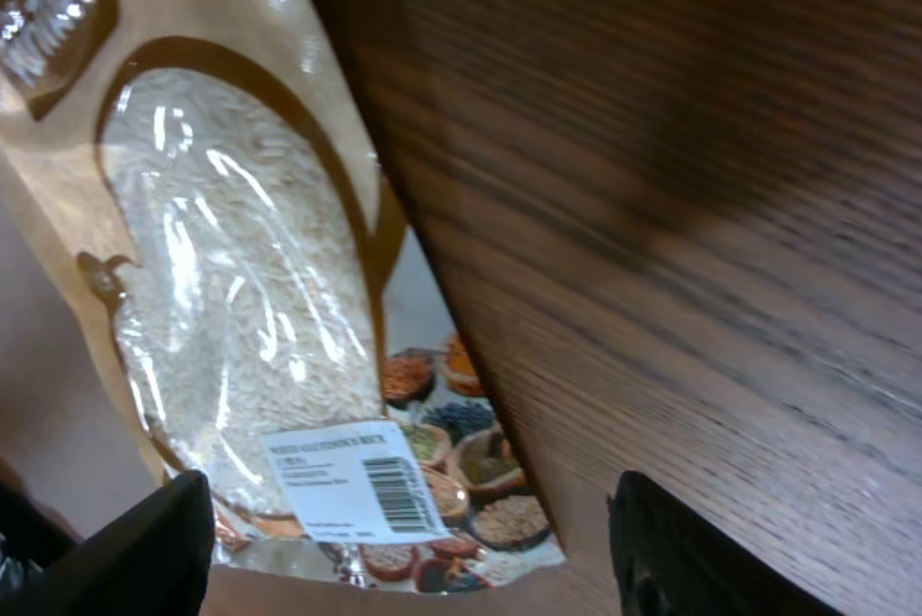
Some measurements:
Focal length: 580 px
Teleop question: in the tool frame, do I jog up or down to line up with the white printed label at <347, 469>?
down
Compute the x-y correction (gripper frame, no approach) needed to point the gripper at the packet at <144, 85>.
left: 6.1 cm and up: 5.9 cm
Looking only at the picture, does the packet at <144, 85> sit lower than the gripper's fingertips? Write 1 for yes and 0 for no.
0
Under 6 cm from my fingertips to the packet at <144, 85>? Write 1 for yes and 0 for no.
0
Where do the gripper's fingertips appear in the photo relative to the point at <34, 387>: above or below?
below
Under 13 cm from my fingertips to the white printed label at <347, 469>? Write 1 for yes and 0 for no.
1
